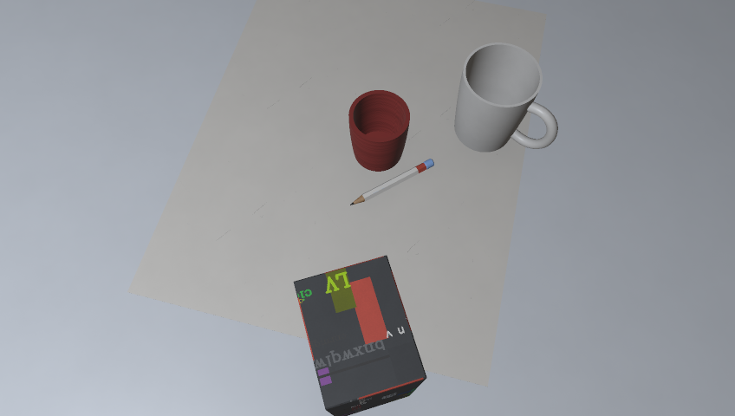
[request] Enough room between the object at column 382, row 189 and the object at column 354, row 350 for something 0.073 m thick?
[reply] yes
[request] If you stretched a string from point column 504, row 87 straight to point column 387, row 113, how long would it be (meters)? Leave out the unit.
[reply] 0.123
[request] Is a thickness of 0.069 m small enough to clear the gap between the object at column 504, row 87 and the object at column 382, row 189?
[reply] no
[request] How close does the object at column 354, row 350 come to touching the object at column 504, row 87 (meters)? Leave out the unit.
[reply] 0.184
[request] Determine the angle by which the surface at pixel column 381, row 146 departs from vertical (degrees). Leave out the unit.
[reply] 0
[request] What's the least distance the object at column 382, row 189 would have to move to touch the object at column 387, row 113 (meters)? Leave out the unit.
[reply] 0.012
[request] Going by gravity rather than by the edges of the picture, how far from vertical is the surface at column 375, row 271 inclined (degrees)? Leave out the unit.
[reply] 90
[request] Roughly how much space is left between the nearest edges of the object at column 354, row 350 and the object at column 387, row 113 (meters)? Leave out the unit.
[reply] 0.135
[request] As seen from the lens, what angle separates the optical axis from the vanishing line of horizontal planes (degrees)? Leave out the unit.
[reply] 67
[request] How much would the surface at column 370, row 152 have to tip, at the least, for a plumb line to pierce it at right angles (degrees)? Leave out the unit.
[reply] 88
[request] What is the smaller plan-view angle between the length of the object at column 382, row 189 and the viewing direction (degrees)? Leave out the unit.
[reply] 60
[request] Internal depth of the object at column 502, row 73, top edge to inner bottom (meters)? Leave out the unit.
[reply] 0.086
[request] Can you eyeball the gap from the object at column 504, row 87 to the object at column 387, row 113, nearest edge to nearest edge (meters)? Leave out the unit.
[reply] 0.051
